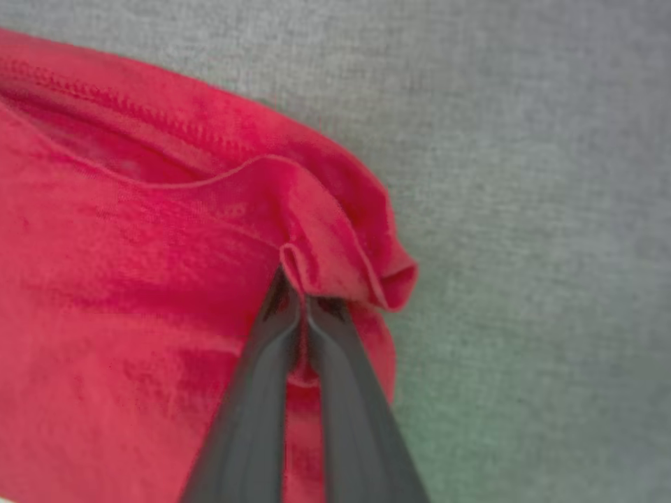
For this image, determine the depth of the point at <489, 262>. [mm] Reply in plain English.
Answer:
Measured from the camera, the point at <489, 262> is 85 mm away.
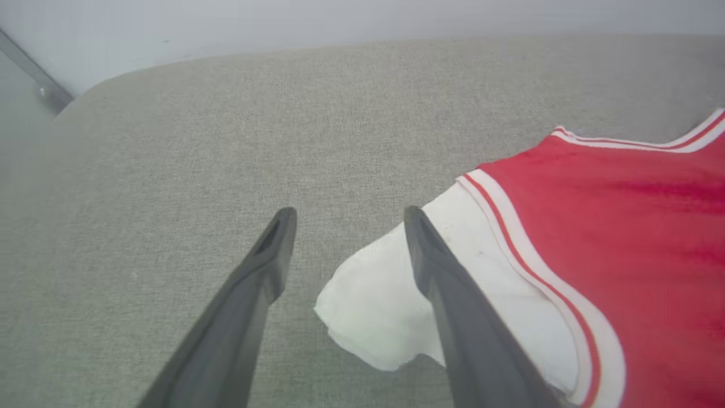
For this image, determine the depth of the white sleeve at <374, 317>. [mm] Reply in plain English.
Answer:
Measured from the camera, the white sleeve at <374, 317> is 130 mm away.
